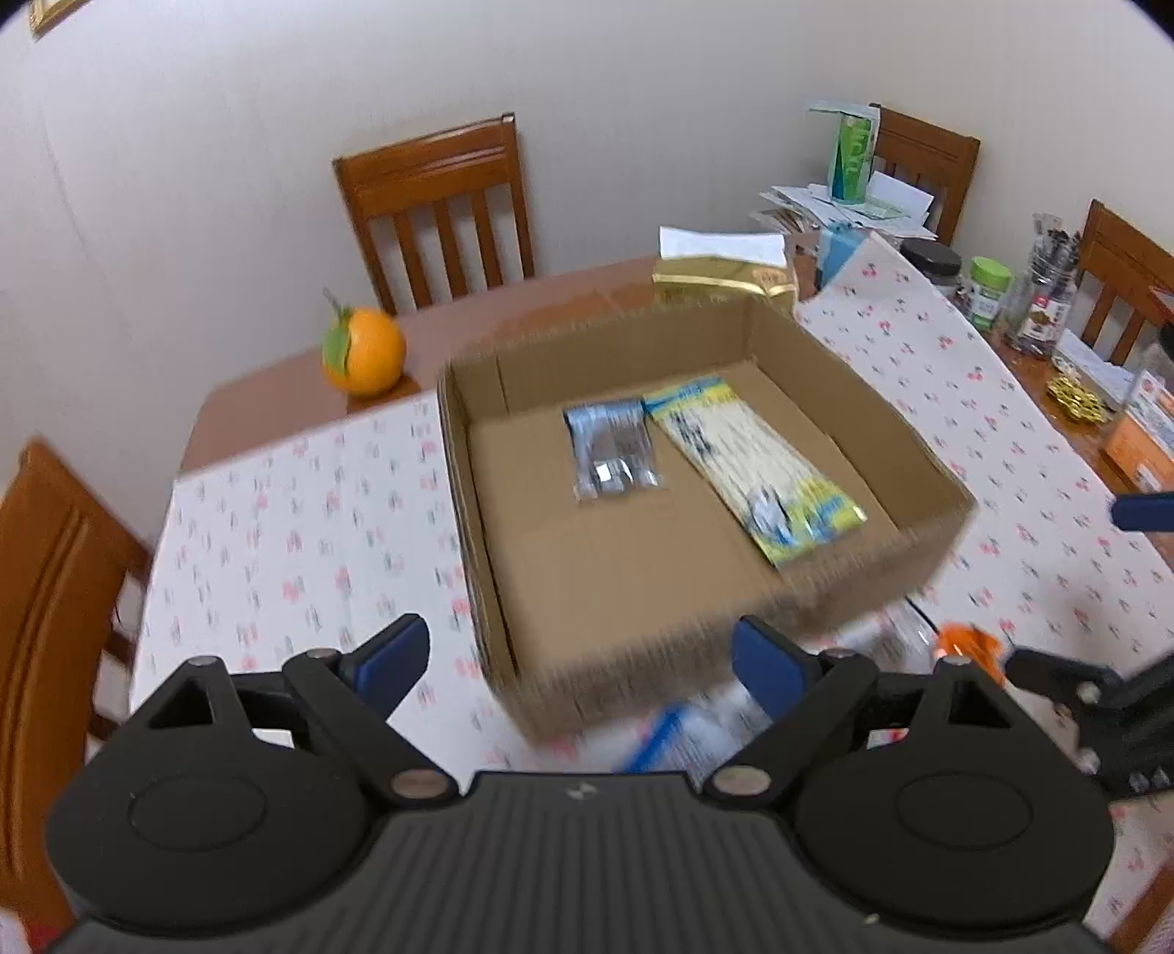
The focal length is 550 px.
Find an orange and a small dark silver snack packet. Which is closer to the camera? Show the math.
Orange: at (365, 351), depth ≈ 43.3 cm
Small dark silver snack packet: at (613, 452), depth ≈ 34.6 cm
Comparison: 34.6 < 43.3
Answer: small dark silver snack packet
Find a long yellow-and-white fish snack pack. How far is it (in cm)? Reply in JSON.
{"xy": [749, 463], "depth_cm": 32.4}
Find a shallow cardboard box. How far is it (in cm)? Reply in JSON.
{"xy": [844, 588], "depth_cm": 22.2}
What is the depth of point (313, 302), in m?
1.10
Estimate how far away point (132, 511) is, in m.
1.27
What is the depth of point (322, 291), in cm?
108.9
